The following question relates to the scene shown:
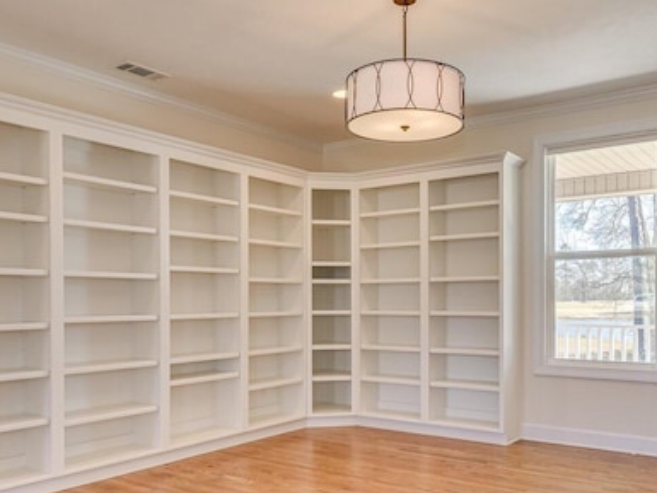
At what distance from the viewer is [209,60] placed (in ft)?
14.0

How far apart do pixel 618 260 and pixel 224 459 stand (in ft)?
10.9

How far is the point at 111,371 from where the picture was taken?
4.31 metres

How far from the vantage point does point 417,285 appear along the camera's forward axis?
5.65 metres

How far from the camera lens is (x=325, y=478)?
394 centimetres

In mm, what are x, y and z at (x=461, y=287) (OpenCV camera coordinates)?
(1166, 360, 5370)

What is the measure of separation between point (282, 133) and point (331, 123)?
1.85 feet

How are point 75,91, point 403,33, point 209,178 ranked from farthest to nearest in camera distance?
point 209,178
point 75,91
point 403,33

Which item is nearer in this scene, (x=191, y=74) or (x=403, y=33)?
(x=403, y=33)

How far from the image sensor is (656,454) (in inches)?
169

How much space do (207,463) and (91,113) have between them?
2557 mm

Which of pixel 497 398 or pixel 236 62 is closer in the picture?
pixel 236 62

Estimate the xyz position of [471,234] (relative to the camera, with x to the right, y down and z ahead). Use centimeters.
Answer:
(118, -10, 508)

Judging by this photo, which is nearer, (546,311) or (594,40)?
(594,40)

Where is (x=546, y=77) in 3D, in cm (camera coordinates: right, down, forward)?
(155, -119, 442)

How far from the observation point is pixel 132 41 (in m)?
3.97

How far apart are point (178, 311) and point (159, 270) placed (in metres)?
0.57

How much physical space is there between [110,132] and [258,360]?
2.32 metres

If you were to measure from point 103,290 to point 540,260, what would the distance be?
332 cm

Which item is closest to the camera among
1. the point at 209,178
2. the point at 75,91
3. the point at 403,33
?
the point at 403,33

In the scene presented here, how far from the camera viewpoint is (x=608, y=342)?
4651 millimetres

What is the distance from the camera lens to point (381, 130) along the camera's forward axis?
316cm

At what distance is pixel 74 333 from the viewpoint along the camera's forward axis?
425 cm
